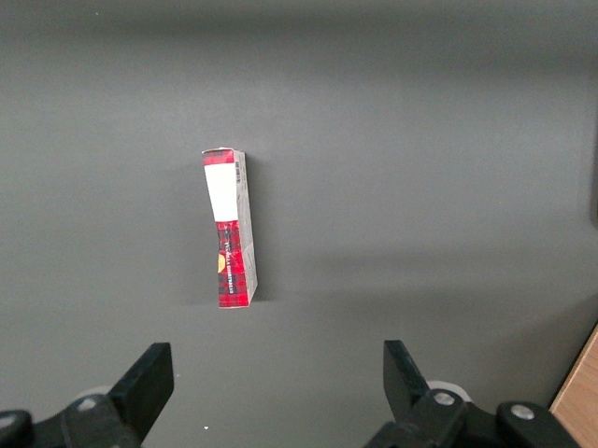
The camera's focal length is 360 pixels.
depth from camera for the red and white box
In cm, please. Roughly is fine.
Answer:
44
